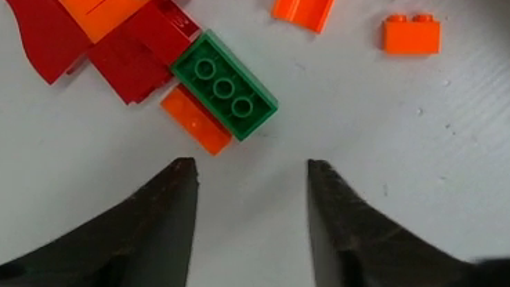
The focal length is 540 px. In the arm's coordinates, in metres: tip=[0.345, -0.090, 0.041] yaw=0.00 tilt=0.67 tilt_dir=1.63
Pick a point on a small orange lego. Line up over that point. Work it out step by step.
Small orange lego: pixel (413, 35)
Spot straight below the gripper: (255, 141)
Error right in the image ≈ 0.048 m
Error up in the image ≈ 0.035 m
Image right, in the arm's axes = (cos(yaw), sin(yaw)) = (cos(0.00), sin(0.00)) = (1.000, 0.000)
Image up, in the arm's axes = (-sin(yaw), cos(yaw)) = (0.000, 1.000)
Move = error right · image right + error up · image up = 0.048 · (1.000, 0.000) + 0.035 · (0.000, 1.000) = (0.048, 0.035) m
New position = tip + move = (0.345, -0.090) + (0.048, 0.035) = (0.393, -0.055) m
Distance to move = √(0.048² + 0.035²) = 0.059 m
Lined up already (within 0.02 m)? 0.059 ≥ 0.02, so no
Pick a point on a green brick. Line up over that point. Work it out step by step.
Green brick: pixel (208, 69)
Spot straight below the gripper: (255, 141)
Error right in the image ≈ -0.013 m
Error up in the image ≈ 0.025 m
Image right, in the arm's axes = (cos(yaw), sin(yaw)) = (cos(0.00), sin(0.00)) = (1.000, 0.000)
Image up, in the arm's axes = (-sin(yaw), cos(yaw)) = (0.000, 1.000)
Move = error right · image right + error up · image up = -0.013 · (1.000, 0.000) + 0.025 · (0.000, 1.000) = (-0.013, 0.025) m
New position = tip + move = (0.345, -0.090) + (-0.013, 0.025) = (0.332, -0.065) m
Distance to move = √((-0.013)² + 0.025²) = 0.028 m
Lined up already (within 0.02 m)? 0.028 ≥ 0.02, so no
